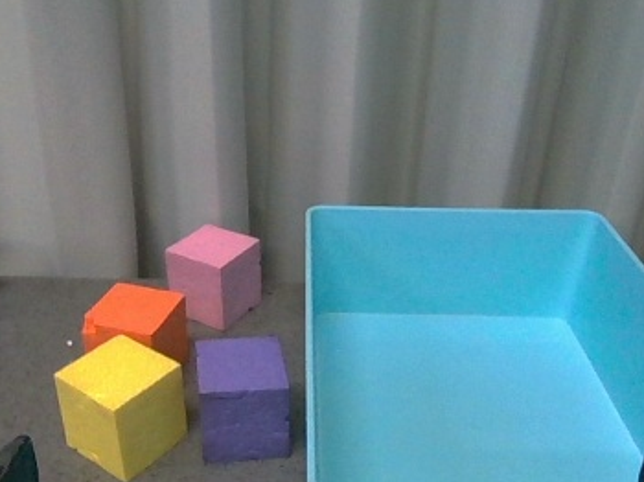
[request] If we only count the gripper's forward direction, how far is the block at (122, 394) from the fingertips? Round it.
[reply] 28 centimetres
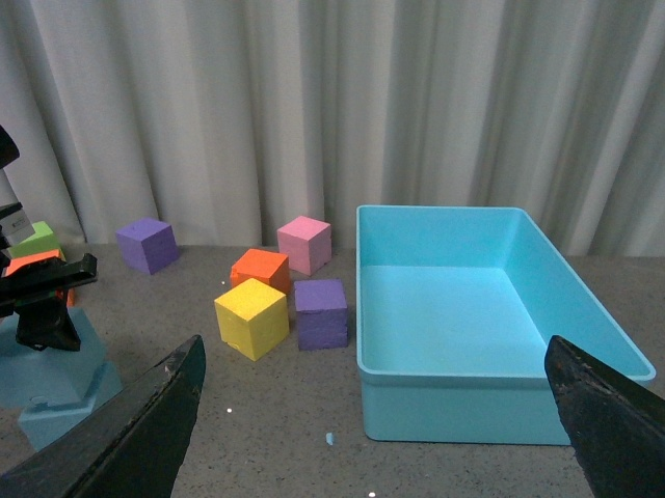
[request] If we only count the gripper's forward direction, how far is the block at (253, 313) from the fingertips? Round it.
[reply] 28 centimetres
